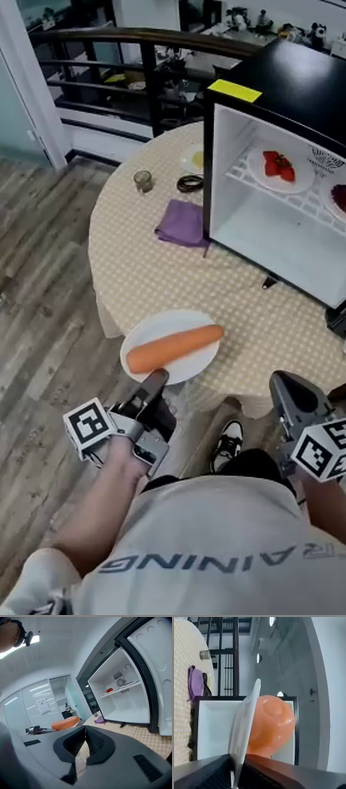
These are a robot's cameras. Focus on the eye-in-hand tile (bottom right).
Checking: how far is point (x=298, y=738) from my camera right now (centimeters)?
Roughly 47.2 cm from the viewpoint.
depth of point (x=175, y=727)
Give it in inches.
Its depth is about 11.8 in.
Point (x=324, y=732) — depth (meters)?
Its depth is about 1.435 m.
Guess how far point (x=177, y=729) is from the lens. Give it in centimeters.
Point (x=177, y=729) sits about 31.3 cm away.
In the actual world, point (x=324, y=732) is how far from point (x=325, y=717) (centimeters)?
That's roughly 19.7 cm.
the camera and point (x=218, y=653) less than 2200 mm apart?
Yes.
